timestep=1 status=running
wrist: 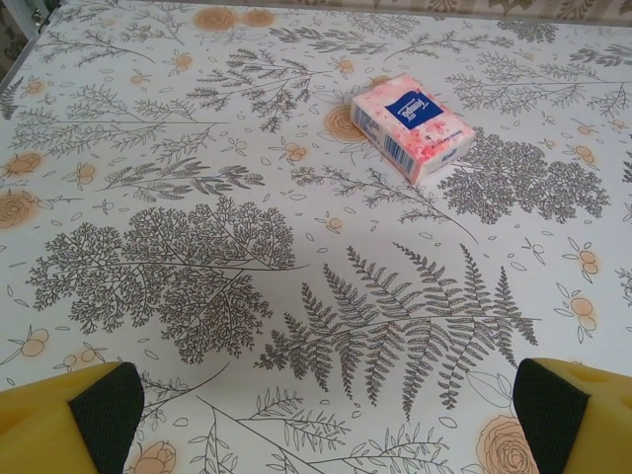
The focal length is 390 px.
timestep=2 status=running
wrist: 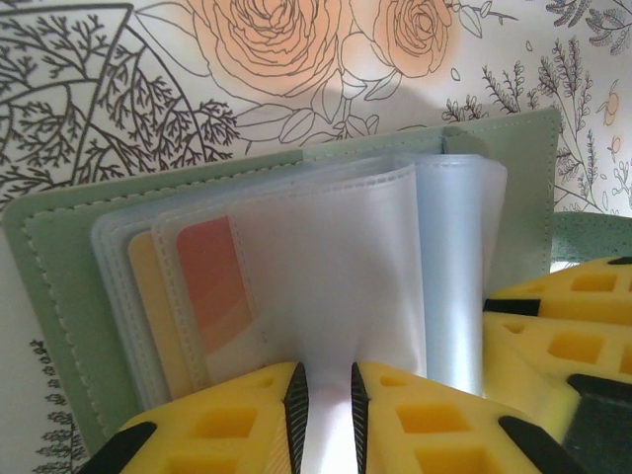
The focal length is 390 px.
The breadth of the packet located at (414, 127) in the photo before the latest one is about 5 cm.
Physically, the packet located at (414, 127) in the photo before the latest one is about 8 cm in length.
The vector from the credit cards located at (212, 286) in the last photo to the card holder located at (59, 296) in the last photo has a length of 3 cm.
